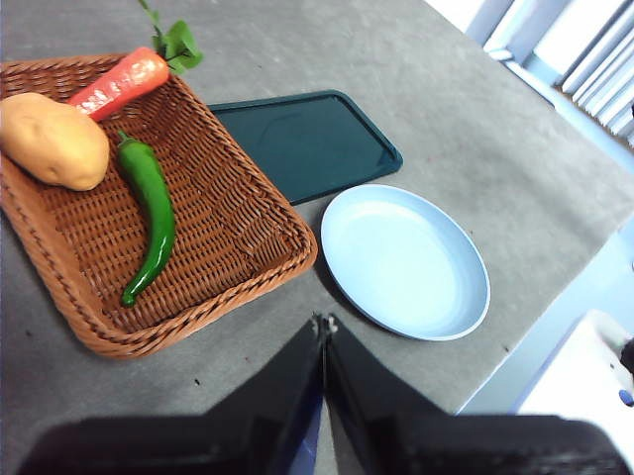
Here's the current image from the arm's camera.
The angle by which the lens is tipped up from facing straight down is 43°.
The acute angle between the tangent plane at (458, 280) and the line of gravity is 65°.
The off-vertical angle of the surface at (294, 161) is 90°.
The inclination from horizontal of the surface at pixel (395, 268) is 0°.
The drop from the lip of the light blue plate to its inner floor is 21 millimeters.
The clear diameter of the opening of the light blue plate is 184 millimeters.
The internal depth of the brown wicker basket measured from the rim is 55 millimeters.
